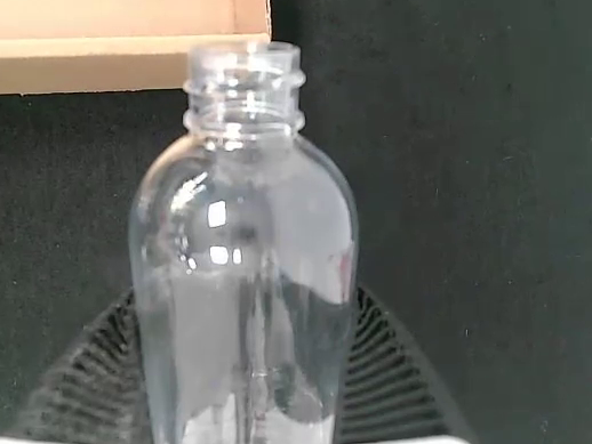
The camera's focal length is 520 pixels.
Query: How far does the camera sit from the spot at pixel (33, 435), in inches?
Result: That's 3.1 in.
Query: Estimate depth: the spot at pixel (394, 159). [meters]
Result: Close to 0.273 m.
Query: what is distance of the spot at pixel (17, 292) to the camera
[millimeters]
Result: Close to 225 mm.
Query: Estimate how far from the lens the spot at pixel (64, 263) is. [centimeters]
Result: Depth: 23.0 cm.
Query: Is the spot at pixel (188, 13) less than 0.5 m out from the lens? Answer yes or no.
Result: yes
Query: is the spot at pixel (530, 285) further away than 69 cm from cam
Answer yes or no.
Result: no
